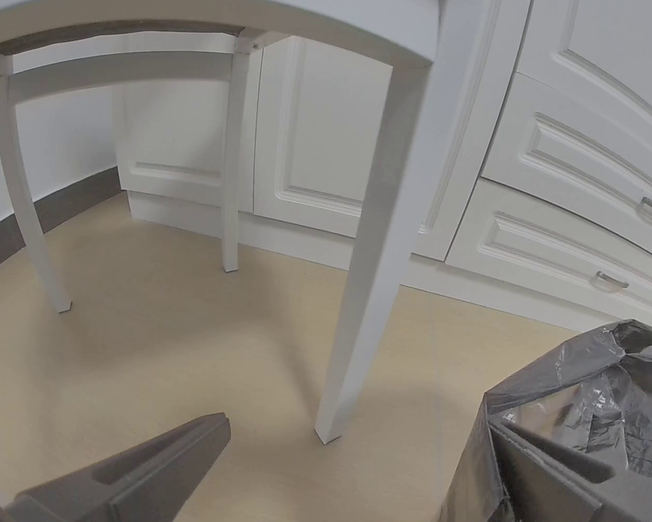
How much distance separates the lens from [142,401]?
0.278 meters

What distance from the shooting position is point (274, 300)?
0.478 meters

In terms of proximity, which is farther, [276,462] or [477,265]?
[477,265]

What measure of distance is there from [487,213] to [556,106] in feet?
0.727

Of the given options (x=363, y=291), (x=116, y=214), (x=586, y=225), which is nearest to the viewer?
(x=363, y=291)

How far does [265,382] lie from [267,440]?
8.1cm

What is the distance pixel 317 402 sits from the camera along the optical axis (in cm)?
31.9

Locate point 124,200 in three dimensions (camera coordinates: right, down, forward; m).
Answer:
(-0.643, -0.202, 0.754)

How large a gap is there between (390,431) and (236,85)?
51.8cm

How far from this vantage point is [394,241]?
0.454 feet

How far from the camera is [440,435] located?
29.0 centimetres

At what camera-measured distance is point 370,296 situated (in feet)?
0.510

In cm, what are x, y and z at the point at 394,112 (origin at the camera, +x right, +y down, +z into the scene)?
(3.0, -6.9, 11.4)

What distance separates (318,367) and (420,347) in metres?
0.181

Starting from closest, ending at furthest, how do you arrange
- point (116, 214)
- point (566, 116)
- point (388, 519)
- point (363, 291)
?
1. point (363, 291)
2. point (388, 519)
3. point (566, 116)
4. point (116, 214)

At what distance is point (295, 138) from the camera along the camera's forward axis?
46.4 centimetres

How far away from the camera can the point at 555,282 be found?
17.96 inches

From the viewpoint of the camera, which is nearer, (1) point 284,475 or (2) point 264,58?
(1) point 284,475

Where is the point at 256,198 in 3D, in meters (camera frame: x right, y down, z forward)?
(-0.140, -0.127, 0.541)

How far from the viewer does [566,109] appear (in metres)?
0.310

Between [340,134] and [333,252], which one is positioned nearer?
[340,134]

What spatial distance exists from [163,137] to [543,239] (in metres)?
0.804

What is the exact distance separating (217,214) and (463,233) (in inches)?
20.65
